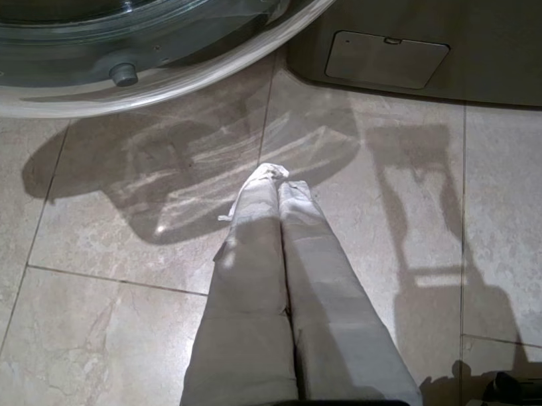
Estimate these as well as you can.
### If I drew a straight line from pixel x=455, y=112 to pixel x=36, y=162, how long would it be?
a: 28.1 inches
b: 7.3 inches
c: 55.2 inches
d: 14.3 inches
a

### Estimate how far from the lens pixel x=455, y=112 is.
a: 30.2 inches
b: 17.8 inches
a

### Is the camera more than 50 inches away from pixel x=103, y=383?
a: Yes
b: No
b

### Can you tell how far pixel x=10, y=303 is from the camera?
a: 5.3 inches
b: 24.5 inches
c: 11.3 inches
b

### What is the direct line distance between pixel x=103, y=383 and pixel x=10, y=303?
a: 7.5 inches
b: 11.3 inches
a

### depth from camera for pixel x=475, y=327
a: 55.1 inches
b: 25.8 inches
c: 117.6 inches
b

